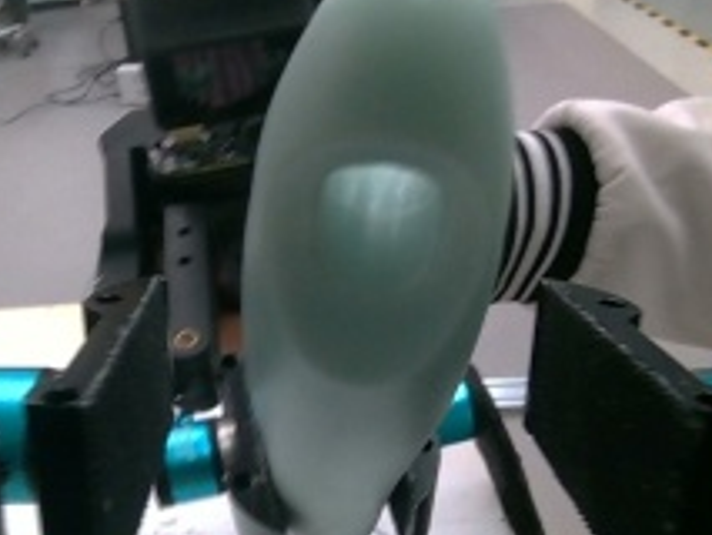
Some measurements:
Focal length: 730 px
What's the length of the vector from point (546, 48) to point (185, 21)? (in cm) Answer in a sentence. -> It's about 346.0 cm.
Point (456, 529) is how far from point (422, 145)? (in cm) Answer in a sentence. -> They're about 39.3 cm apart.
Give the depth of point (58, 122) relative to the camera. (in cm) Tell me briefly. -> Approximately 298.3 cm.
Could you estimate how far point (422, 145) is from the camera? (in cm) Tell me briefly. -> Around 9.5 cm.
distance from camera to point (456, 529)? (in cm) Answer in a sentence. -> Point (456, 529) sits about 44.3 cm away.
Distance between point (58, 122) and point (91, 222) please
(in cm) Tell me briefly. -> Approximately 104.4 cm.
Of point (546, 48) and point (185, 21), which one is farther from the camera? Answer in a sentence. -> It's point (546, 48).
